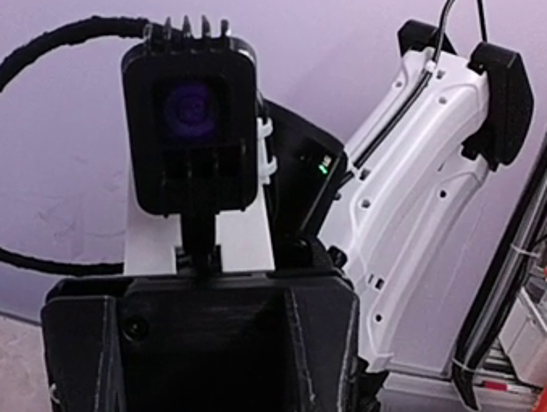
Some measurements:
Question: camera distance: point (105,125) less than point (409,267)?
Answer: Nope

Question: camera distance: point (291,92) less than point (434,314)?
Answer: Yep

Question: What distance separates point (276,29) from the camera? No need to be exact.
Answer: About 59cm

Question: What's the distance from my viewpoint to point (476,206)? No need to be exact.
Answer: About 67cm

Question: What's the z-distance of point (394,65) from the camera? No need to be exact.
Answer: About 61cm

